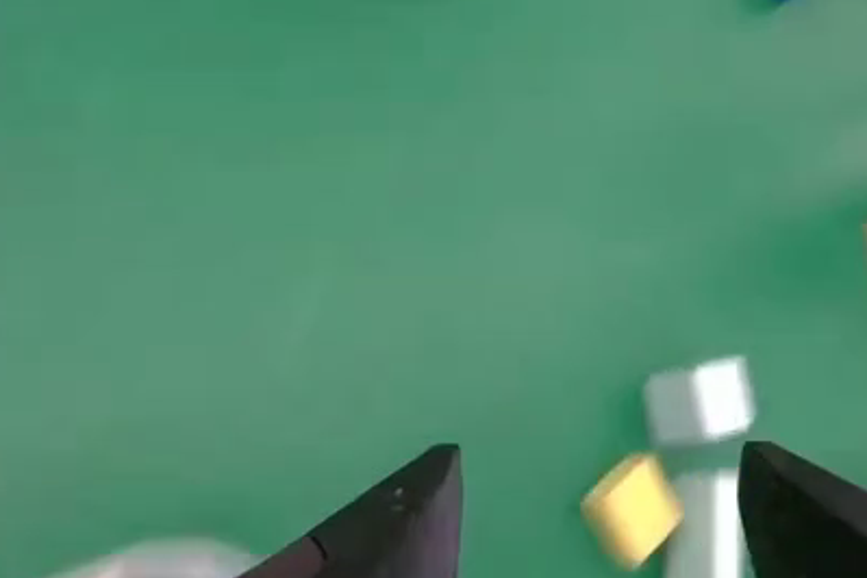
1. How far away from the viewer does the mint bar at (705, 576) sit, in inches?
Looks like 11.2in.
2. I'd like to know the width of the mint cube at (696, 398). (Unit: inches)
Approximately 1.3in.
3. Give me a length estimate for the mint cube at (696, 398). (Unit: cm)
I'd say 4.6cm.
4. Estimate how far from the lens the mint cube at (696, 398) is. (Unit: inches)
That's 11.3in.
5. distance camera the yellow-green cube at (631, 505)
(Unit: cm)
About 27.9cm.
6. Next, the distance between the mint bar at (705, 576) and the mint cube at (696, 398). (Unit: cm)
I'd say 7.2cm.
